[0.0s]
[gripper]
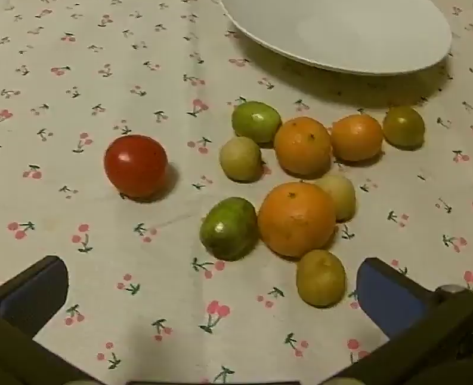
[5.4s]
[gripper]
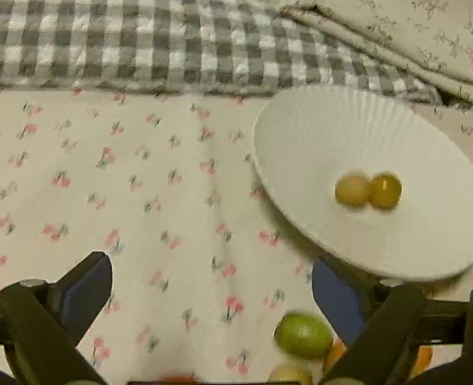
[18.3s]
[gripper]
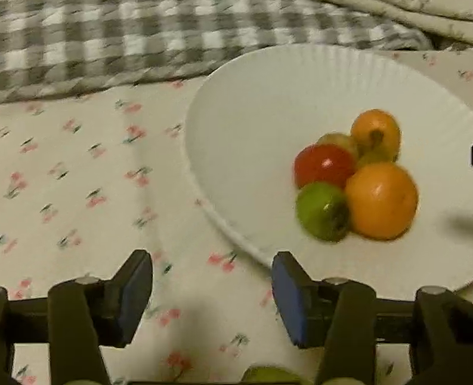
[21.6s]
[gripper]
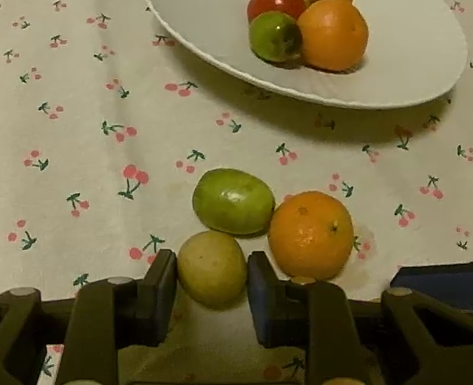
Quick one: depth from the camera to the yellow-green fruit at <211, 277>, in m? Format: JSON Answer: {"answer_m": 0.155}
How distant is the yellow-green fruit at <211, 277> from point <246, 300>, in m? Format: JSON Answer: {"answer_m": 0.031}
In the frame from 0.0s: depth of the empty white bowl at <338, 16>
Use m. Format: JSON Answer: {"answer_m": 0.410}
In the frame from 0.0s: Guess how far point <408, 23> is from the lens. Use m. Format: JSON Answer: {"answer_m": 0.384}
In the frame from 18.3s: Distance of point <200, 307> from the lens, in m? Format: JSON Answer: {"answer_m": 0.222}
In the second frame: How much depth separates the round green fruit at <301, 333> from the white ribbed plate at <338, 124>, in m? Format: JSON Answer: {"answer_m": 0.145}
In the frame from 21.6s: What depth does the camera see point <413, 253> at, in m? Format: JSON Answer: {"answer_m": 0.204}
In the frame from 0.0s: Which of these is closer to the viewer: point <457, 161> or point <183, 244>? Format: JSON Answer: {"answer": "point <183, 244>"}
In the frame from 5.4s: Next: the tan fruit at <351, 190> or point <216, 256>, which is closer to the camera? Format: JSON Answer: {"answer": "point <216, 256>"}
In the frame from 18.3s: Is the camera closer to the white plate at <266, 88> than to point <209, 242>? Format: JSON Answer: {"answer": false}
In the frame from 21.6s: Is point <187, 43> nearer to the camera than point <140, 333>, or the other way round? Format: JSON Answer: {"answer": "point <140, 333>"}
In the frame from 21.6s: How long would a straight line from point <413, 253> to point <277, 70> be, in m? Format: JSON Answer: {"answer_m": 0.118}
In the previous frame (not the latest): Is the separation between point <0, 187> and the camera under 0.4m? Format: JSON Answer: {"answer": true}
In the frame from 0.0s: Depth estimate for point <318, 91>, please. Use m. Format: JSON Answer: {"answer_m": 0.342}
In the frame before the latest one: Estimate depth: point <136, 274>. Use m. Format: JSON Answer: {"answer_m": 0.132}
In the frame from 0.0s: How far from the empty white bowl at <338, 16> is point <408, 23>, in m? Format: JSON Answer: {"answer_m": 0.071}
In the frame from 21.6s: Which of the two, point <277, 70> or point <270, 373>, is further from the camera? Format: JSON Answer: {"answer": "point <277, 70>"}
